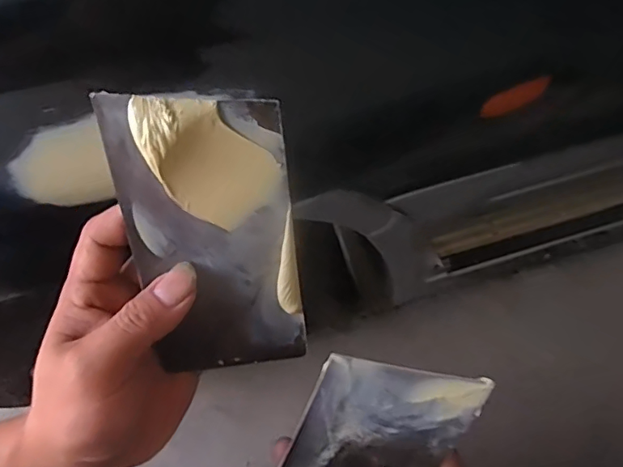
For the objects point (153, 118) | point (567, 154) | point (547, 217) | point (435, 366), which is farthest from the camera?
point (435, 366)

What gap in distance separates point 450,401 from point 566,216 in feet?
3.739

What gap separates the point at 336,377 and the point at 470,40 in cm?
37.6

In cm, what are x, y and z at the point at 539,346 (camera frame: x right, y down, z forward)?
(69.7, 35.0, 169.3)

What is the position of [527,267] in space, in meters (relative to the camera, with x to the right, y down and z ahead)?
(0.660, 0.107, 1.700)

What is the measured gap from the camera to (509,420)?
5.534 feet

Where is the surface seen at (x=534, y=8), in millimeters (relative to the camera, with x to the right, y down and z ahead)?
(193, -195, 491)

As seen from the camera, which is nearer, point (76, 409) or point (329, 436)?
point (76, 409)

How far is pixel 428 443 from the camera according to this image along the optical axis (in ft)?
0.853

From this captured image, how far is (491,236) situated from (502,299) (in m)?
0.508

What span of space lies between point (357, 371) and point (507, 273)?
5.081 ft

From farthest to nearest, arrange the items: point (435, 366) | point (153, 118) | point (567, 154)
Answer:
point (435, 366) → point (567, 154) → point (153, 118)

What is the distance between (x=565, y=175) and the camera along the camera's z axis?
1.142 m

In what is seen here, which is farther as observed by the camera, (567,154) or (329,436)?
(567,154)

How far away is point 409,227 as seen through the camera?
3.145 ft

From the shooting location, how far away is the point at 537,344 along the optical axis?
169.3cm

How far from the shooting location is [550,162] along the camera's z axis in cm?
110.7

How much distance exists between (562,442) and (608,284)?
0.499 meters

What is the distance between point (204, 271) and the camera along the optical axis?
25.0 cm

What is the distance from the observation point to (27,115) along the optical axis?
0.431 m

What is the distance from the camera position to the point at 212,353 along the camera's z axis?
0.267m

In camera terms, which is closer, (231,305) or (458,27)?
(231,305)

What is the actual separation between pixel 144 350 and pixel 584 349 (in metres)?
1.738
